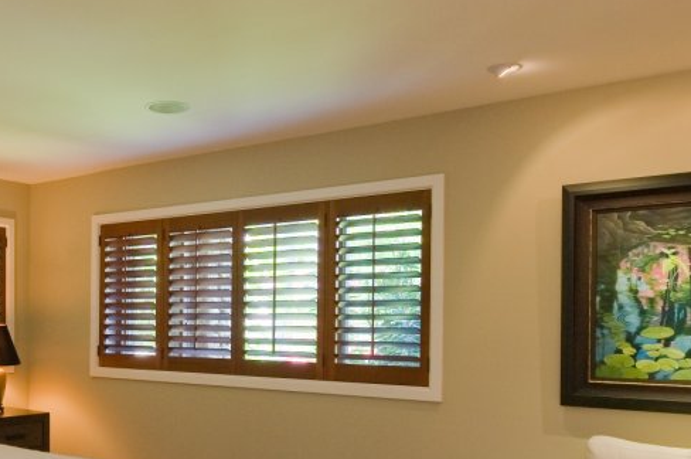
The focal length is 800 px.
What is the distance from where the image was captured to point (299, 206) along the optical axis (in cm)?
497

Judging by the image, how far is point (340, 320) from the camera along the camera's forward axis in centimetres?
478

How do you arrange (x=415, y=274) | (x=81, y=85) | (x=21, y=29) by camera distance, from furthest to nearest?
1. (x=415, y=274)
2. (x=81, y=85)
3. (x=21, y=29)

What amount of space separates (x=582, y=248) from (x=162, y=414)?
9.40 feet

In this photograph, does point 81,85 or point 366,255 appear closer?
point 81,85

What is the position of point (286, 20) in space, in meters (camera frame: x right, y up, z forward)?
(-0.25, 0.77, 3.15)

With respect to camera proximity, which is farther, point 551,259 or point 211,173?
point 211,173

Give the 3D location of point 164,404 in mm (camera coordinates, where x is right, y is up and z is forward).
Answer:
(-1245, -1207, 5324)

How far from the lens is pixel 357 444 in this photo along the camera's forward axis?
4617 millimetres

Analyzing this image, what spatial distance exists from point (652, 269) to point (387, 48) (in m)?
1.58

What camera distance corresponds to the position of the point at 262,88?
3967 millimetres

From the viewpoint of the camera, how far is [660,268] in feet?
13.1

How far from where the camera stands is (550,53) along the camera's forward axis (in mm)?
3698

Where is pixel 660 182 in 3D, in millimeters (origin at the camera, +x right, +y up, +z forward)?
(1325, 177, 3986)

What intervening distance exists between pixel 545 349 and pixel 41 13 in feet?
9.19

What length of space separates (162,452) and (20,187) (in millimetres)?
2438

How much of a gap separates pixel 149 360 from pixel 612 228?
301 cm

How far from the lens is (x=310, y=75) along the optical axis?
3821 millimetres

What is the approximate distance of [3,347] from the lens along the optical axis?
527cm

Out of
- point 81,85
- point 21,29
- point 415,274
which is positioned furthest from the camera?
point 415,274

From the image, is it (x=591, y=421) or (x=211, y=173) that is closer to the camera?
(x=591, y=421)

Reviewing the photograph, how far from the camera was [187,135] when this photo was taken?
485 cm

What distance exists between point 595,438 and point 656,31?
5.61 feet
